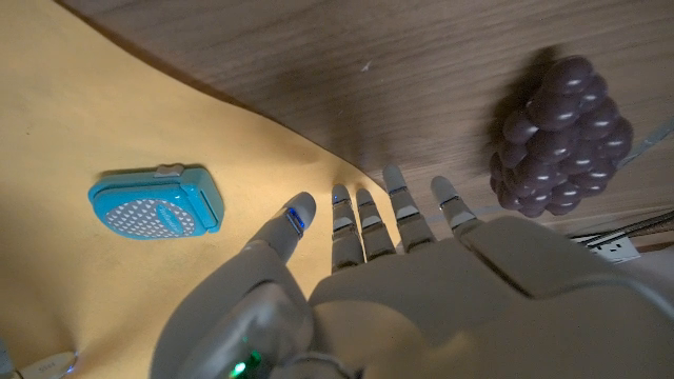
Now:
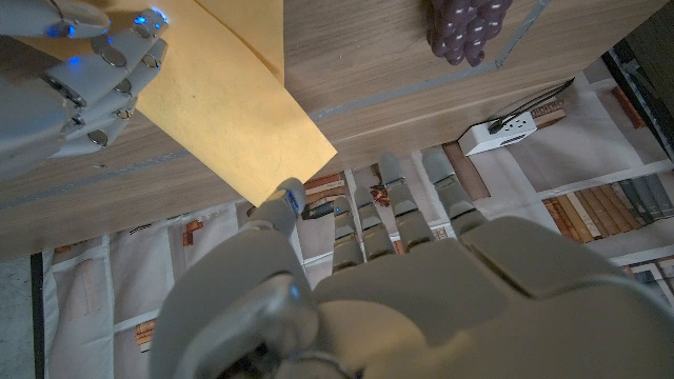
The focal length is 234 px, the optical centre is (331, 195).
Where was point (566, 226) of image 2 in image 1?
out of view
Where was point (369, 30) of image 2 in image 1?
[417, 169]
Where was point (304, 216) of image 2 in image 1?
hidden
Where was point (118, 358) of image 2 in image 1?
out of view
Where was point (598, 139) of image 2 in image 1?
out of view
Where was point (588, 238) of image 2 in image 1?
out of view
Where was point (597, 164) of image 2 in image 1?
out of view
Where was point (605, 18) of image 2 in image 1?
out of view
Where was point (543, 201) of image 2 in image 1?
out of view
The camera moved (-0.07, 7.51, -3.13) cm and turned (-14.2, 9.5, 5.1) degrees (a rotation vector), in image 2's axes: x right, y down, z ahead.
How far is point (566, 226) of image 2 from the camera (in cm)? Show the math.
Match in image 1: out of view, so can't triangulate
Estimated depth: about 48.6 cm
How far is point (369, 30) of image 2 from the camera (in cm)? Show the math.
Match in image 1: (417, 169)
Lens distortion: small, but non-square pixels can throw off triangulation
Estimated depth: about 23.6 cm
